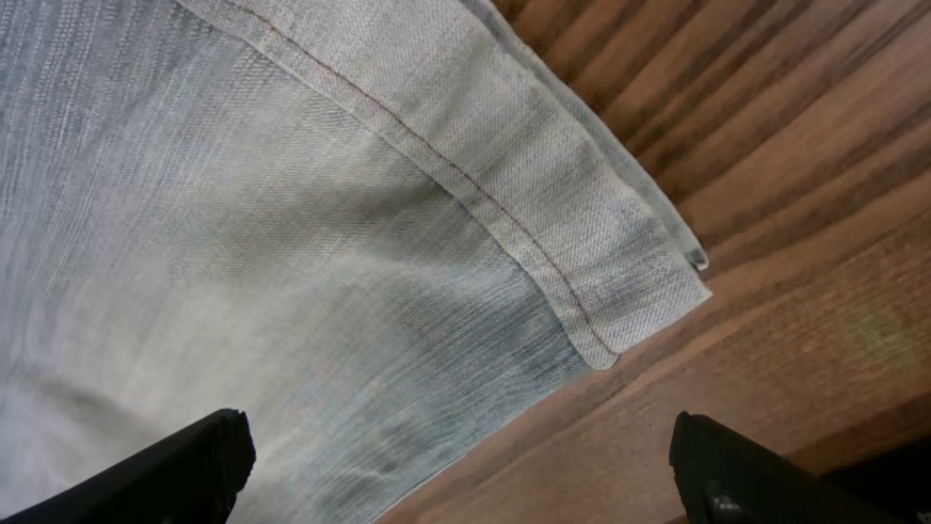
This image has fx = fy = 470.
* **gap fingertips the denim:** 62 millimetres
